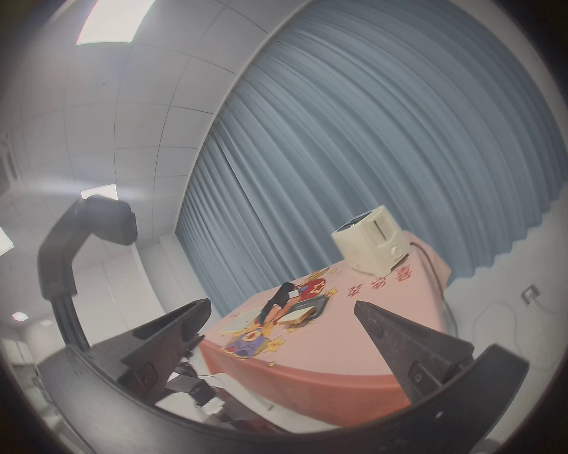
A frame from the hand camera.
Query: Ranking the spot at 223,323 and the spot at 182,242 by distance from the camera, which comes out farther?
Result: the spot at 182,242
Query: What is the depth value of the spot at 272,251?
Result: 5.2 ft
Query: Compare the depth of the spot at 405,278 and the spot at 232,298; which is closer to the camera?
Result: the spot at 405,278
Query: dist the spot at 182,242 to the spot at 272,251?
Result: 10.6 ft
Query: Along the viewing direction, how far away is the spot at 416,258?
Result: 1.0 ft
